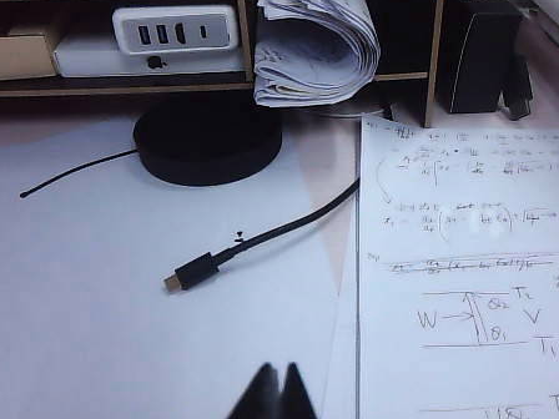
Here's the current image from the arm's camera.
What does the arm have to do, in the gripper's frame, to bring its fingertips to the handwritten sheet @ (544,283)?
Right 4.4 inches, down 5.0 inches, forward 6.0 inches.
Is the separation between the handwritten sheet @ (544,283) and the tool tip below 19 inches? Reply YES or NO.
YES.
